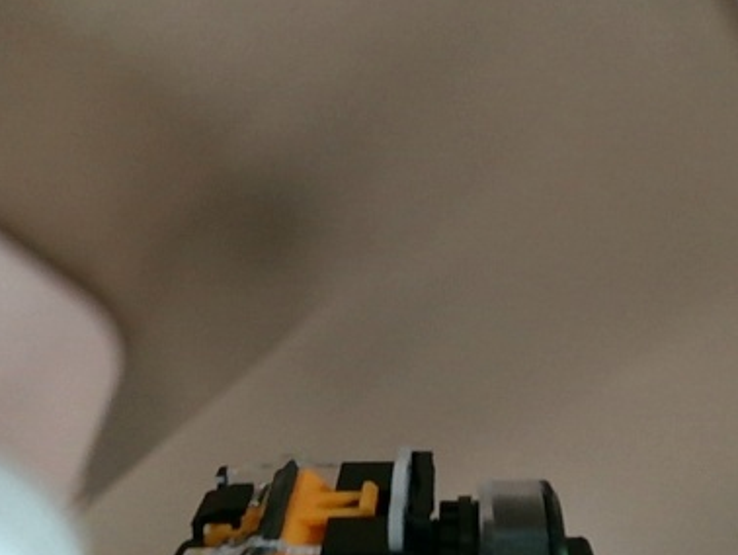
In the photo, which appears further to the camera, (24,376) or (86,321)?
(86,321)

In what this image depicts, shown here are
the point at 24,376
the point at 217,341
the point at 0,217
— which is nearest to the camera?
the point at 24,376

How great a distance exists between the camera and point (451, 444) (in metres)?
0.450

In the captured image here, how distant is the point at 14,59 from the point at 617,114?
267mm

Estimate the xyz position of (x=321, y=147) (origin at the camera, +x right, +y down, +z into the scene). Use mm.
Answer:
(-21, -60, 354)

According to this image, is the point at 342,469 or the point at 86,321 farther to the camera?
the point at 86,321

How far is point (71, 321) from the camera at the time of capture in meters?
0.382

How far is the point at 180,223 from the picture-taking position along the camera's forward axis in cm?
38.0

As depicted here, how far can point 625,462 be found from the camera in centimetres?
44.8

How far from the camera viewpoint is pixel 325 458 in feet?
1.514

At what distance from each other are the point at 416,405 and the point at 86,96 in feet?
0.766

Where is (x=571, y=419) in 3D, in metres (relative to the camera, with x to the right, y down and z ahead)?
(0.119, 0.083, 0.433)

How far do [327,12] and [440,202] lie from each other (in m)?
0.101

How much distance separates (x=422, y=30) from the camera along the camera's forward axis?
12.70 inches

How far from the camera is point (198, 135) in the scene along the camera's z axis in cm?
35.5

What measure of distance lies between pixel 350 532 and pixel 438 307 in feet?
0.891

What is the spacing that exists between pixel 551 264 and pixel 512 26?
121 millimetres

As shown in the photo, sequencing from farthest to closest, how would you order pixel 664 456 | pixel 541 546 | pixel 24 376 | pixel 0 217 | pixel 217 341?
pixel 664 456
pixel 217 341
pixel 0 217
pixel 24 376
pixel 541 546

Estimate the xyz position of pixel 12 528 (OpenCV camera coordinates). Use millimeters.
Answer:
(-124, 88, 272)

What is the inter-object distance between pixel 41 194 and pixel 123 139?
0.174ft

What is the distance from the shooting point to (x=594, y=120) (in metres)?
0.338

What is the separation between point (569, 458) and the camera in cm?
45.0

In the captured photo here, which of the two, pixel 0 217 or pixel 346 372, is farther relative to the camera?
pixel 346 372
